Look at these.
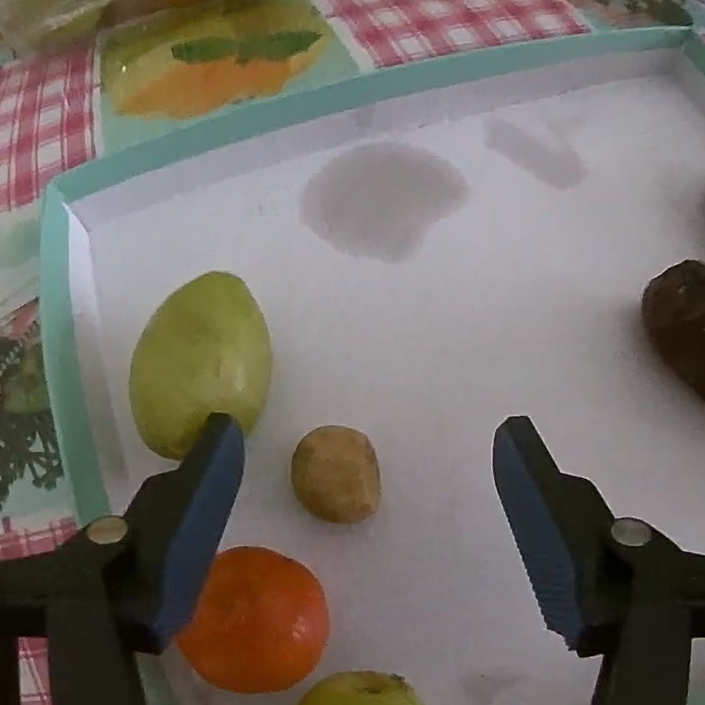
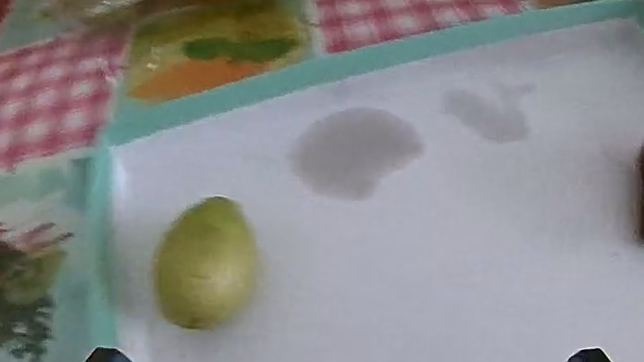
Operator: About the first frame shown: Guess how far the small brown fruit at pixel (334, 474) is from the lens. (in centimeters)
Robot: 13.3 cm
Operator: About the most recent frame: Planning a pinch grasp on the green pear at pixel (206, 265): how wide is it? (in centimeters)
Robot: 4.0 cm
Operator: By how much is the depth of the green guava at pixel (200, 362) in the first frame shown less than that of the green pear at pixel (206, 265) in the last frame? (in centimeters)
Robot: 6.9 cm
